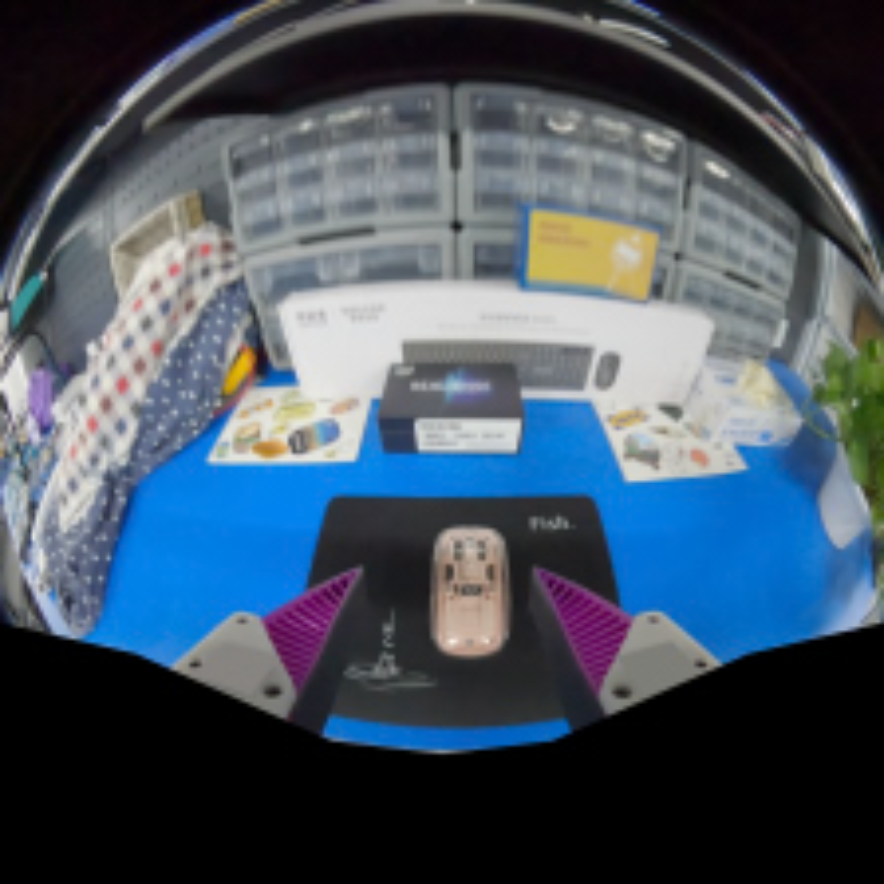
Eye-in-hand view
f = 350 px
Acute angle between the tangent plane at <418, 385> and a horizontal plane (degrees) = 4
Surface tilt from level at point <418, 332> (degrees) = 88
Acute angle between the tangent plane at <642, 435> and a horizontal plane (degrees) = 1
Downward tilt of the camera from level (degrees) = 45
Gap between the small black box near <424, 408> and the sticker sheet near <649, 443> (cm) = 11
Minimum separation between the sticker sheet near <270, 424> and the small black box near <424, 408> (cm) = 4
